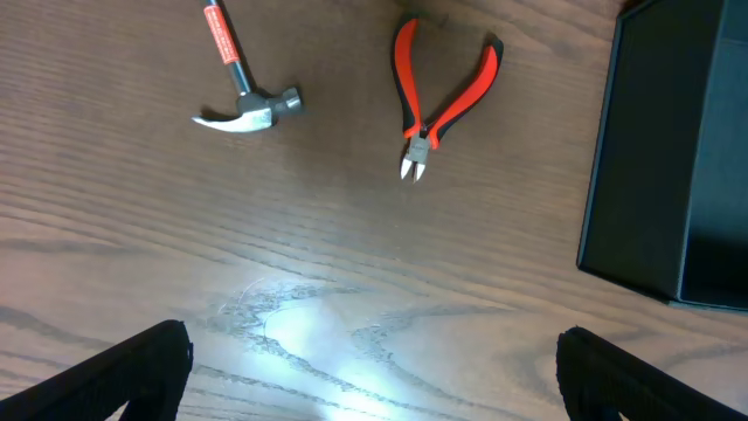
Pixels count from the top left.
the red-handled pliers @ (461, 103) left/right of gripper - right
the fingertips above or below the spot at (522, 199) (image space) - below
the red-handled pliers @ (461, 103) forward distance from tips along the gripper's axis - 7 inches
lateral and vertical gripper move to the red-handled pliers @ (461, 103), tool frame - 2 inches right, 1 inch up
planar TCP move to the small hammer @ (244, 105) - 3 inches left, 1 inch up
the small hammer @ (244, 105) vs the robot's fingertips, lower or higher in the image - higher
